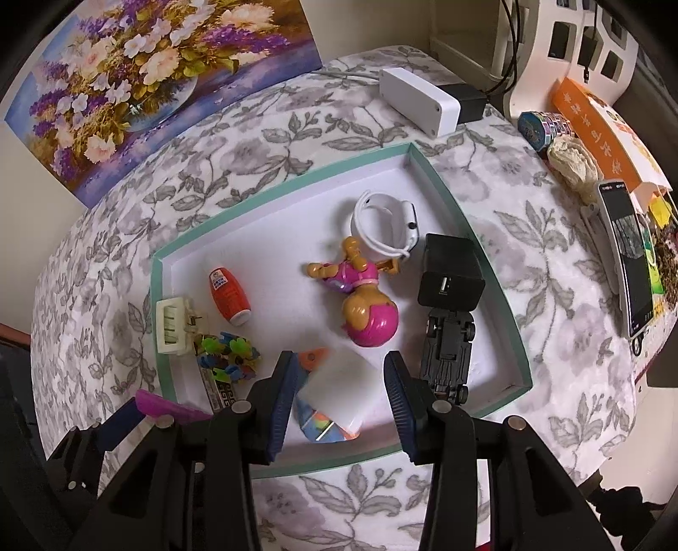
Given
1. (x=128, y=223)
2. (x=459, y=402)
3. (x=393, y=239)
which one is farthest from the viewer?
(x=128, y=223)

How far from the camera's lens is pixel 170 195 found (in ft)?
0.953

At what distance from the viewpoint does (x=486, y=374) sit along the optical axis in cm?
16.8

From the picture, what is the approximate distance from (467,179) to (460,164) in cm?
2.0

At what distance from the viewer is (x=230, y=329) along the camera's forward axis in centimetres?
21.7

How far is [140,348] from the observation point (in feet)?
0.778

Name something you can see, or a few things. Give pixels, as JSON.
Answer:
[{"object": "white charger", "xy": [339, 391]}]

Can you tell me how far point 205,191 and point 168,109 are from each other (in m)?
0.227

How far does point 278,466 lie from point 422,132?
1.175 feet

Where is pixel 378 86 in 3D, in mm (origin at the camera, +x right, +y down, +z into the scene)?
(56, -286, 277)

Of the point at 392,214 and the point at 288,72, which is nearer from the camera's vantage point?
the point at 392,214

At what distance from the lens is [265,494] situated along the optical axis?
17.2 centimetres

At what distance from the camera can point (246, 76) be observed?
0.969ft

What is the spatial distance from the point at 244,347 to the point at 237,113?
1.180ft

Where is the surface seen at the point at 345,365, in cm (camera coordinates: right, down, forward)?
(0.5, 4.7, 15.9)

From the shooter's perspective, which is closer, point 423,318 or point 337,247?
point 423,318

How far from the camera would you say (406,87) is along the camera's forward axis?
0.214 metres

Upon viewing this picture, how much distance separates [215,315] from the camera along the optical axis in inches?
8.81
